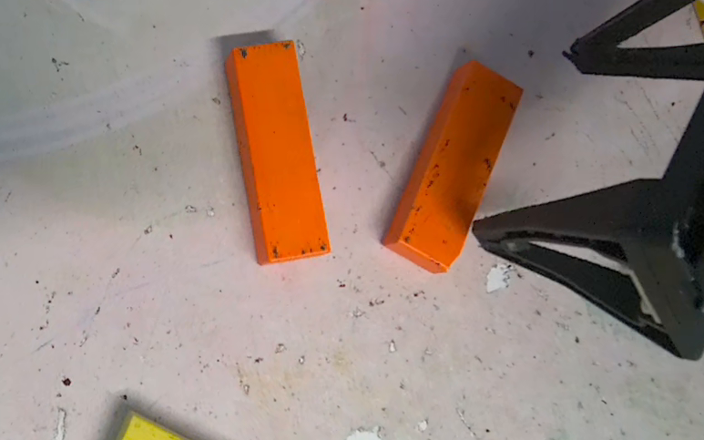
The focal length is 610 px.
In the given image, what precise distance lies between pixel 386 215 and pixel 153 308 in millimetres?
115

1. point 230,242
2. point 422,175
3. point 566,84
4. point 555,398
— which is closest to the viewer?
point 230,242

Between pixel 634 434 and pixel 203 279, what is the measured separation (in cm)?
21.8

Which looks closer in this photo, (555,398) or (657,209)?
(657,209)

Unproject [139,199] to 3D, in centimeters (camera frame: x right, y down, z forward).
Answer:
(-9.1, -0.8, 25.4)

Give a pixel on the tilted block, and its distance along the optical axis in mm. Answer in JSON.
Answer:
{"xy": [451, 164], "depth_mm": 301}

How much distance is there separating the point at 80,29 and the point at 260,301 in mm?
138

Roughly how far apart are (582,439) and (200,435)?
0.181 metres

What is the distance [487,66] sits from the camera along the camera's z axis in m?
0.333

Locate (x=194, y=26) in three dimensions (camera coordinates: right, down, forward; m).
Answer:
(-0.071, -0.082, 0.274)

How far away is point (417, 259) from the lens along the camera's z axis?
29.7cm

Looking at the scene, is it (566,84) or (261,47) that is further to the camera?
(566,84)

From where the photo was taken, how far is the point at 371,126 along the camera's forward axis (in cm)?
30.3

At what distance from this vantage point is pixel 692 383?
35.9 cm

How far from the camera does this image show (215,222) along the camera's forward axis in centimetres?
26.7

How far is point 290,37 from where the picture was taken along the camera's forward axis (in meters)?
0.292

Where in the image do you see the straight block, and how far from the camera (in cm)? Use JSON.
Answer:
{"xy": [278, 151], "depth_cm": 26.7}

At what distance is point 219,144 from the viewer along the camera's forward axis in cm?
27.2

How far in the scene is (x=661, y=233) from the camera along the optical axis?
0.718ft
